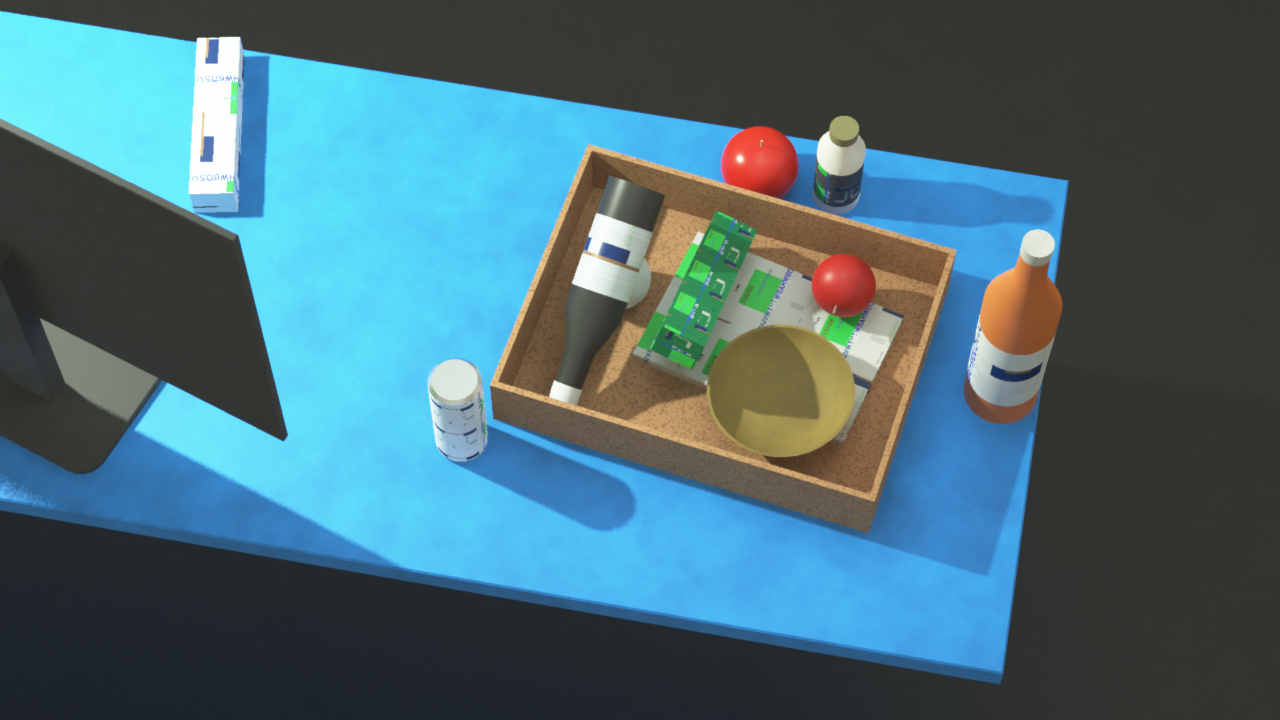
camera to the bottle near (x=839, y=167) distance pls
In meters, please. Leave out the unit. 2.85
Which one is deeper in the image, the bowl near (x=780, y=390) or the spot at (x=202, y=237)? bowl near (x=780, y=390)
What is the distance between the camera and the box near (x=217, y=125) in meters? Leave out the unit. 2.94
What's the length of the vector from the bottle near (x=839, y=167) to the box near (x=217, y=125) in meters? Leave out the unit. 0.66
